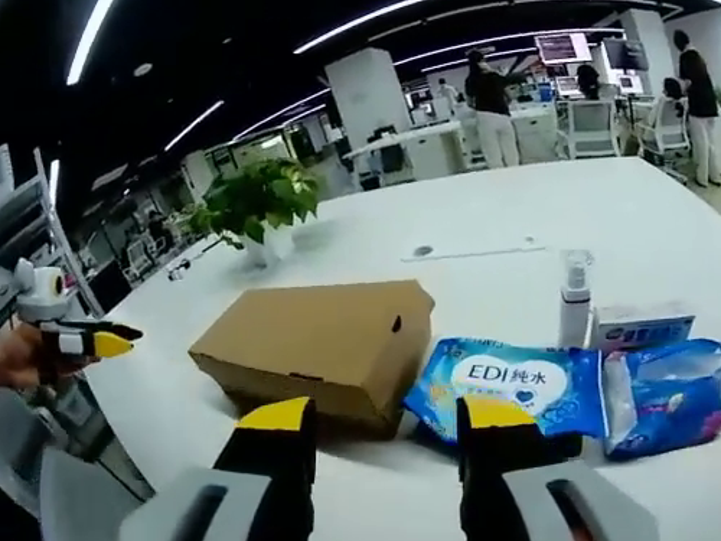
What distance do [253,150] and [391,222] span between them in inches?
242.63

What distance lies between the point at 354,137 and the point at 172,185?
4.104m

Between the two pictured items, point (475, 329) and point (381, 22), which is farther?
point (381, 22)

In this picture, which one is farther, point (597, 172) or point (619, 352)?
point (597, 172)

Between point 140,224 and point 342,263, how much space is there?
6.442 meters

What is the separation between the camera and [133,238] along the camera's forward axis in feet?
15.582

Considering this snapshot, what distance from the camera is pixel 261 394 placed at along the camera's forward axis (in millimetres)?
332

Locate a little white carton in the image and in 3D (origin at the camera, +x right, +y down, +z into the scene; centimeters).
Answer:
(640,325), at (25.6, 5.2, 18.7)

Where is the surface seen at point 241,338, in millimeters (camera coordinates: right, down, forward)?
(-152, 86, 360)

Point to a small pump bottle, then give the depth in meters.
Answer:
[577, 300], 0.224 meters

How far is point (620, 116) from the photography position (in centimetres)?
189.7

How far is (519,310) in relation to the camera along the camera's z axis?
35.6 cm

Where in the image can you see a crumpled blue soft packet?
(671, 400)

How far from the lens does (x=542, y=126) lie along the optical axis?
2.250 meters

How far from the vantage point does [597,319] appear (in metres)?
0.217

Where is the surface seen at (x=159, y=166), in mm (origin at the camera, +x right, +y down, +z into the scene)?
(-4460, -2230, 5327)

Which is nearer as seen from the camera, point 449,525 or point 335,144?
point 449,525

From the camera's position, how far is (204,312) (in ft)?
2.401

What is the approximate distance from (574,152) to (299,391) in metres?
2.704

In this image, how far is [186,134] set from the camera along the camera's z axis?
538.3 centimetres
